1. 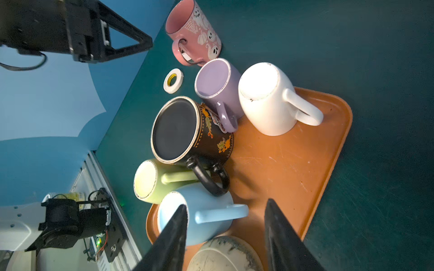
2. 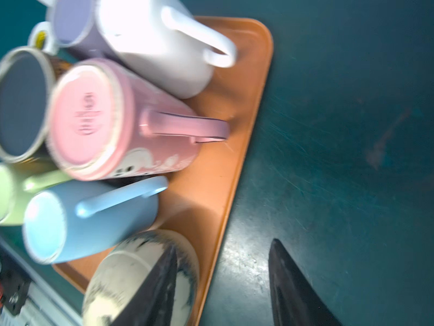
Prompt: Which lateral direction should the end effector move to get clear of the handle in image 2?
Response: right

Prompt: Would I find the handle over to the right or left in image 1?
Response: right

